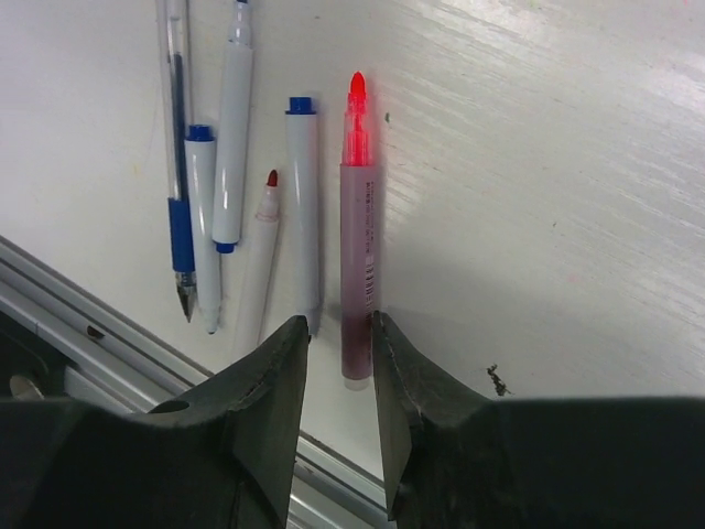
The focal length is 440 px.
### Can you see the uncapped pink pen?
Yep.

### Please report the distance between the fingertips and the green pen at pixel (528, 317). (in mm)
I can't see the green pen here.

